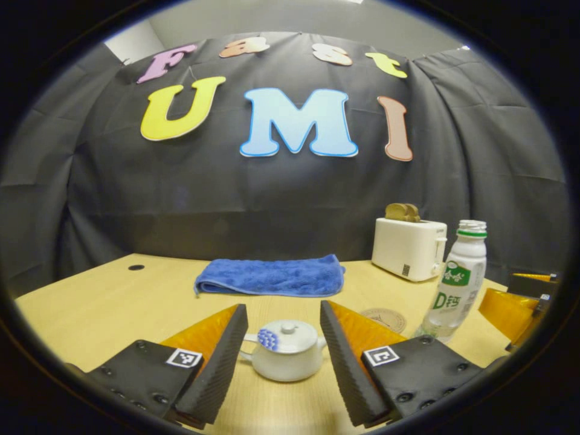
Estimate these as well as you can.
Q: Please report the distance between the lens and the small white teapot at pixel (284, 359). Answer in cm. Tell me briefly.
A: 13.6 centimetres.
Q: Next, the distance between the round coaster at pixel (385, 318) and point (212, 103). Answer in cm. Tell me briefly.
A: They're about 89.4 centimetres apart.
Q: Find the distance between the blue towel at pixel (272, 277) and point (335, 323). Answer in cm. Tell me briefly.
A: approx 34.1 centimetres
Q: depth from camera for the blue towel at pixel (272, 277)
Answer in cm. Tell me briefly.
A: The depth is 42.7 centimetres.
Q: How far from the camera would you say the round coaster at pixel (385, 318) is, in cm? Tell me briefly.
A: 25.6 centimetres or so.
